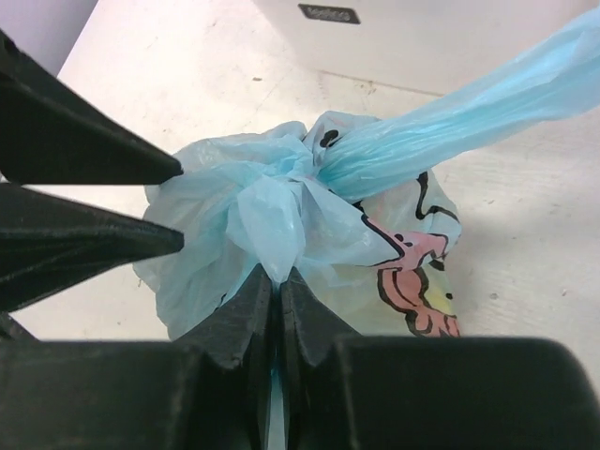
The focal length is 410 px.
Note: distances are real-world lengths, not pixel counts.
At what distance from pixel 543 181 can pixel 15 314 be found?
556 mm

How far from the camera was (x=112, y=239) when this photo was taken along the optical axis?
5.87 inches

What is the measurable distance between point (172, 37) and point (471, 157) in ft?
1.345

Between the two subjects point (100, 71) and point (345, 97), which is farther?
point (100, 71)

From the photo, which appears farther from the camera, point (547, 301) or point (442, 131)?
point (547, 301)

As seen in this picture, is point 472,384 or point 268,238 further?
point 268,238

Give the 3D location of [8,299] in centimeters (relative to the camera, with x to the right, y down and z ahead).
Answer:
(-11.0, 2.8, 14.8)

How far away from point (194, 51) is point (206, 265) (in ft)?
1.281

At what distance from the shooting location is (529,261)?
264 millimetres

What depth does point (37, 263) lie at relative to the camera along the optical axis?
14.4cm

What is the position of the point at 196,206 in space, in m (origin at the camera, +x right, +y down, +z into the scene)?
(-0.047, -0.008, 0.184)

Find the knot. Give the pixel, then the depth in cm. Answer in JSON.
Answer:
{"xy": [268, 202], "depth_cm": 15.2}

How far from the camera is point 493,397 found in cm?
3.1

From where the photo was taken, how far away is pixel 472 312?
0.267 m

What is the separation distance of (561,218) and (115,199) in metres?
0.425

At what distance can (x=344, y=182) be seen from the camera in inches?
7.51

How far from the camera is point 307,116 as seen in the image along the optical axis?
37.9cm

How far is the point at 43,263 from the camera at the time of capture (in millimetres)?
146
